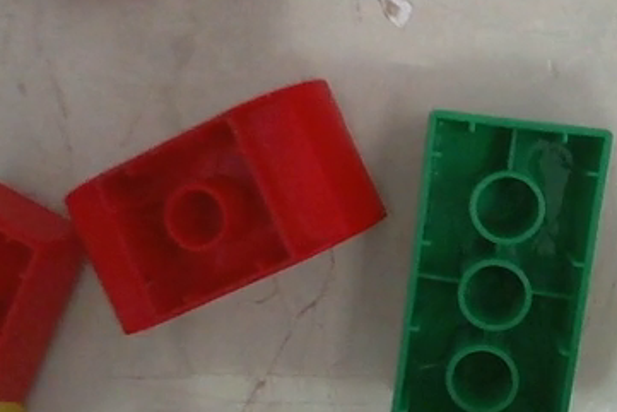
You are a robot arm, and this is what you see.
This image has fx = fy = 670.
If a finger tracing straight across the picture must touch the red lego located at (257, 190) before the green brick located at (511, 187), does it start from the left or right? Left.
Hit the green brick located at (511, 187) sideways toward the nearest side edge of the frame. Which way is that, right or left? Right.
